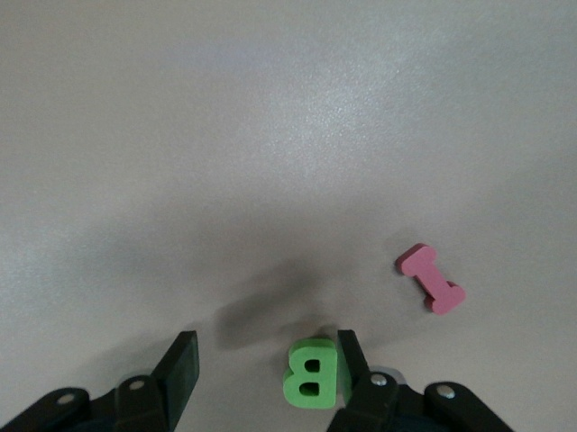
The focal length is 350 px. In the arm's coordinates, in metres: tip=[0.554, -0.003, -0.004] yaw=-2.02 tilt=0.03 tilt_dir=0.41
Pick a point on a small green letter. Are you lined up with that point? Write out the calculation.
Small green letter: pixel (309, 386)
Going straight down, the gripper lands at: (267, 342)
Gap right in the picture ≈ 0.020 m
Gap up in the picture ≈ -0.023 m
Picture right, in the arm's axes = (cos(yaw), sin(yaw)) = (cos(-2.02), sin(-2.02)) = (-0.434, -0.901)
Picture up, in the arm's axes = (-sin(yaw), cos(yaw)) = (0.901, -0.434)
Move = gap right · picture right + gap up · picture up = 0.020 · (-0.434, -0.901) + (-0.023) · (0.901, -0.434) = (-0.029, -0.008) m
Goal = tip + move = (0.554, -0.003) + (-0.029, -0.008) = (0.525, -0.011) m
Distance to move = √((-0.029)² + (-0.008)²) = 0.030 m
Lined up (within 0.02 m)? 0.030 ≥ 0.02, so no
